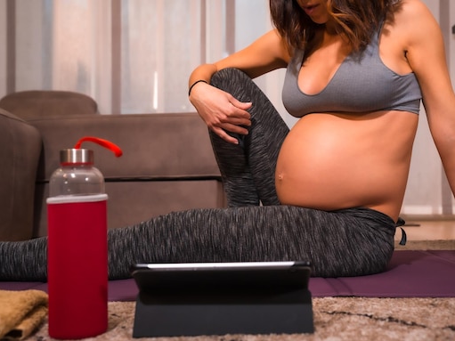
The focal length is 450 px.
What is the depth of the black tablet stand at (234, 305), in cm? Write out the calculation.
Edge pixels: (135, 304), (311, 299)
True size ≈ 22.8 cm
Apparent size = √((311 - 135)² + (304 - 299)²) = 176 px
Distance from the camera = focal length × true size / apparent size = 450 × 22.8 / 176 = 58.3 cm
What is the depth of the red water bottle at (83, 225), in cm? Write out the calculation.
Edge pixels: (87, 136), (70, 338)
True size ≈ 24.9 cm
Apparent size = √((87 - 70)² + (338 - 136)²) = 203 px
Distance from the camera = focal length × true size / apparent size = 450 × 24.9 / 203 = 55.2 cm
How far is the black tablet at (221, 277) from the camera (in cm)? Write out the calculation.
Edge pixels: (132, 276), (310, 275)
True size ≈ 22.0 cm
Apparent size = √((310 - 132)² + (276 - 275)²) = 178 px
Distance from the camera = focal length × true size / apparent size = 450 × 22.0 / 178 = 55.6 cm
